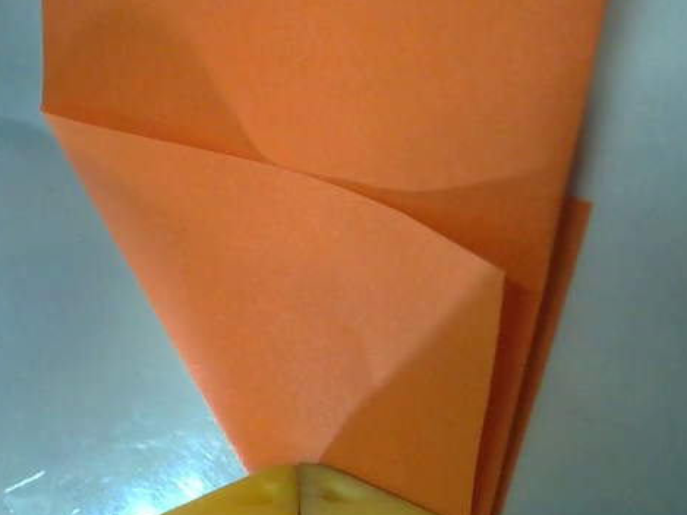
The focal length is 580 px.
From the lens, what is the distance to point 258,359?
91mm

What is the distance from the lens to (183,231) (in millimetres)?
95

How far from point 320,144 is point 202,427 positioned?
0.063 meters

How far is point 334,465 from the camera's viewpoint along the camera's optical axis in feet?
0.282

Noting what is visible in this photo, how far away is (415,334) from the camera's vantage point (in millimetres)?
71

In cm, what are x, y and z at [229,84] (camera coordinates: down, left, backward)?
(-2.5, 1.6, -8.2)

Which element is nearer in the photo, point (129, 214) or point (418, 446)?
point (418, 446)

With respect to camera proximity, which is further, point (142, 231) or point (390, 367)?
point (142, 231)

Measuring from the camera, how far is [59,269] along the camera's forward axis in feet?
0.430

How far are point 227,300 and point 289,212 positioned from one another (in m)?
0.021

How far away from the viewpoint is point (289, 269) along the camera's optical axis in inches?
3.26

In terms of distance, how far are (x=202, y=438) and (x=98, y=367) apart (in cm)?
3.8

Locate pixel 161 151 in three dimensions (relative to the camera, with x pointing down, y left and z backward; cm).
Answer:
(-1.8, 3.0, -9.4)

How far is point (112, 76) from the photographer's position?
0.099 m

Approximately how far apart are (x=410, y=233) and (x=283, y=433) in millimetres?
43

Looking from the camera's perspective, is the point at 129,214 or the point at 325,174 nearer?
the point at 325,174

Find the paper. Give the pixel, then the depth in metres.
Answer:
(325, 114), 0.073 metres

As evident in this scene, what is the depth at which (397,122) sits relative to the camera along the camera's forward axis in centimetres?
6.7
